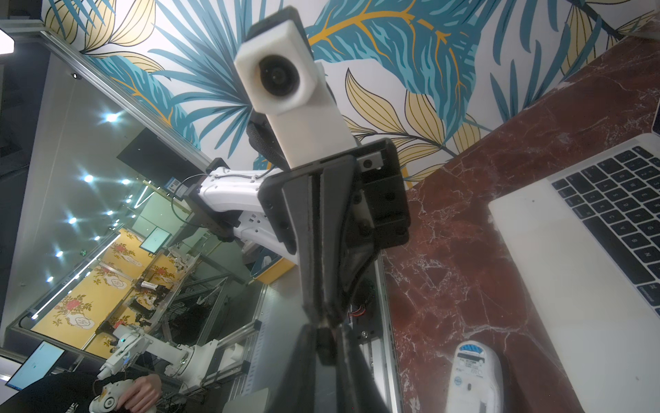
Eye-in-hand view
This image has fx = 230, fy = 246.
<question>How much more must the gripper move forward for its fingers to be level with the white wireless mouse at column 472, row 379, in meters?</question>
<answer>0.112 m.</answer>
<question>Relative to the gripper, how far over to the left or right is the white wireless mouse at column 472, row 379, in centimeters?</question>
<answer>19.0 cm right.</answer>
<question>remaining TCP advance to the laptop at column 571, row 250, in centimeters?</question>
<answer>19.8 cm.</answer>
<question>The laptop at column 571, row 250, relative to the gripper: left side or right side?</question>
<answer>Right.</answer>
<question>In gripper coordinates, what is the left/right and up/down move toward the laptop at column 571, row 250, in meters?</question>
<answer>0.337 m right; 0.107 m down.</answer>
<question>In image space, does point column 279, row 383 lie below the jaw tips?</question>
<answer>Yes.</answer>
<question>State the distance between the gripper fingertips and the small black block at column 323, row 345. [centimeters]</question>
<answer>1.0 cm.</answer>
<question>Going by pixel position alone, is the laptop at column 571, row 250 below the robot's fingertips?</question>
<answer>No.</answer>
